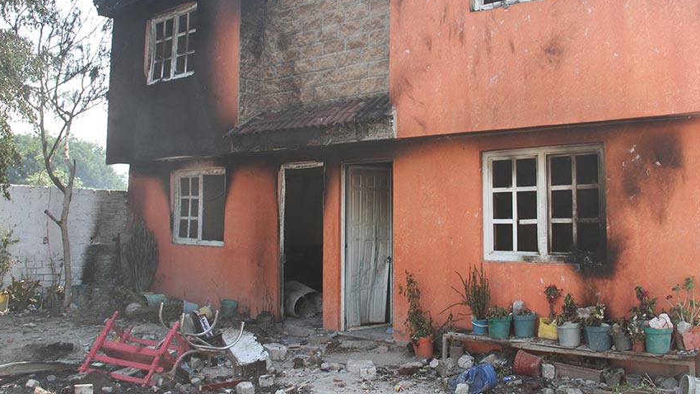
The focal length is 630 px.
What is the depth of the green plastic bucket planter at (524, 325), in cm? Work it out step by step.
Endpoints: (525, 313), (525, 338)
Physical span ≈ 28.8 cm
Apparent span = 338 − 313 = 25 px
Distance from the camera = focal length × physical span / apparent span = 630 × 28.8 / 25 = 725.8 cm
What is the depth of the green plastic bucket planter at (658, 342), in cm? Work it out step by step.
Endpoints: (644, 339), (672, 339)
Physical span ≈ 26.5 cm
Apparent span = 672 − 644 = 28 px
Distance from the camera = focal length × physical span / apparent span = 630 × 26.5 / 28 = 596.2 cm
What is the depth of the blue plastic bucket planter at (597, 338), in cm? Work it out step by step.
Endpoints: (585, 338), (611, 338)
Physical span ≈ 26.4 cm
Apparent span = 611 − 585 = 26 px
Distance from the camera = focal length × physical span / apparent span = 630 × 26.4 / 26 = 639.7 cm
